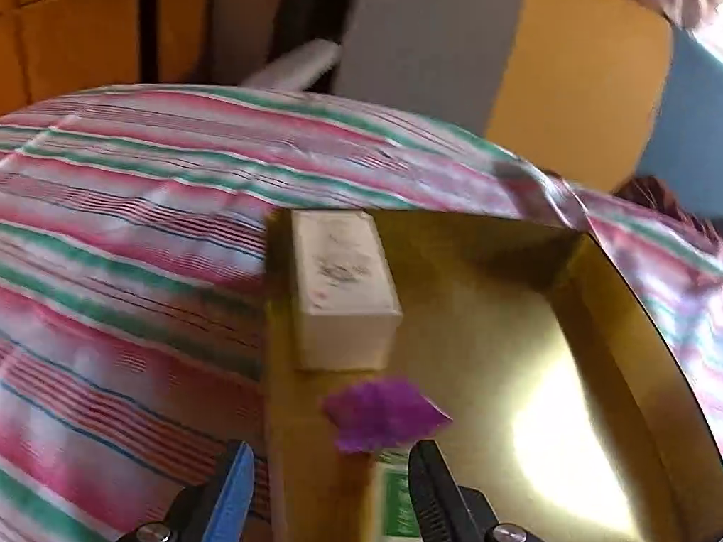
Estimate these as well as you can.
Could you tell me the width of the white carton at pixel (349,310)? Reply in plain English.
Around 2.2 inches across.
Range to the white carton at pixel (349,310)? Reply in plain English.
The white carton at pixel (349,310) sits about 9.1 inches away.
